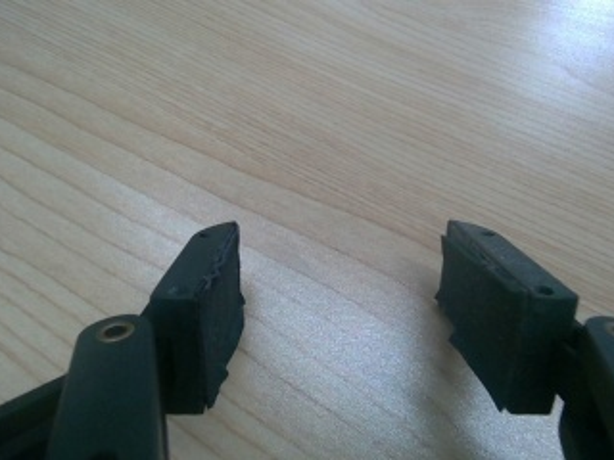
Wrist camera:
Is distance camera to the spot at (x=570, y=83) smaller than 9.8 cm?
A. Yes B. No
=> B
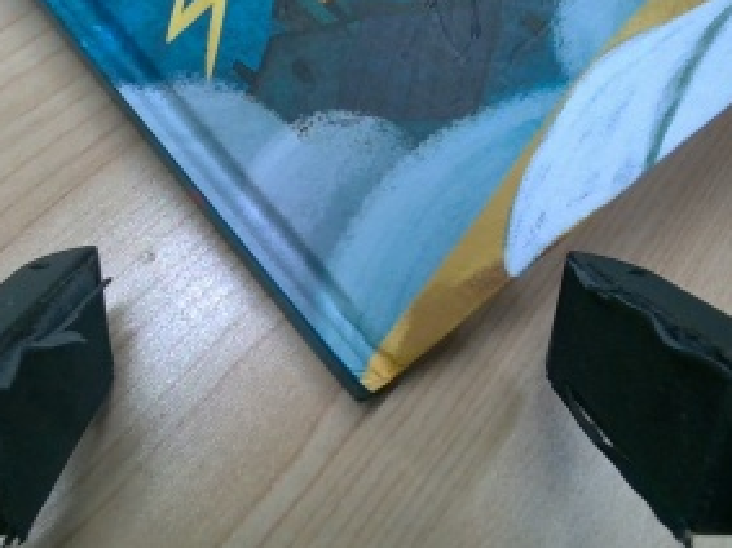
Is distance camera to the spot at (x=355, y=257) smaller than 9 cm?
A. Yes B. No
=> B
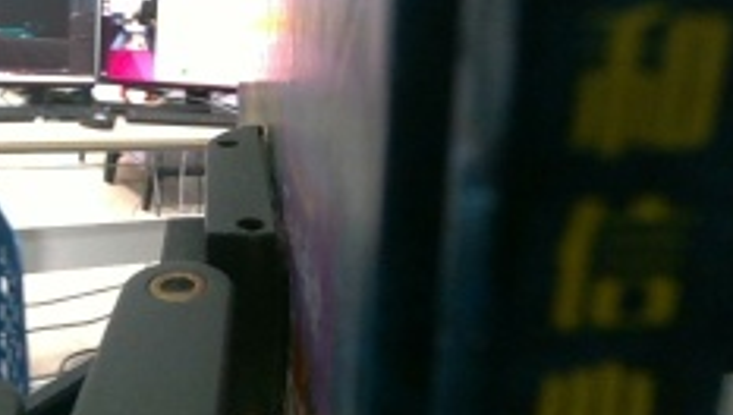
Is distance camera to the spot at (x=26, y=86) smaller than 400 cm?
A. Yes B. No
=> A
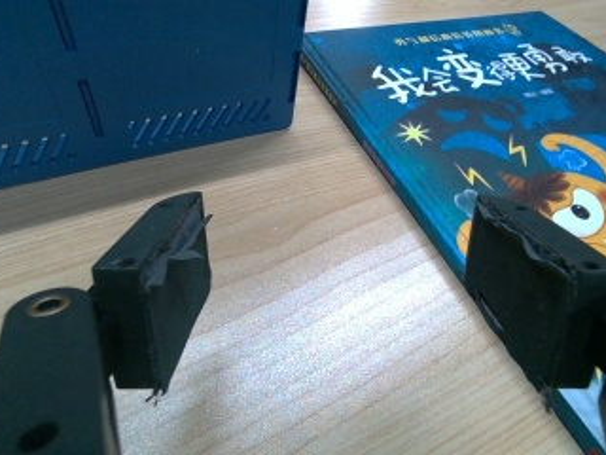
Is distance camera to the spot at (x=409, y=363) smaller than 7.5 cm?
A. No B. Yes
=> A
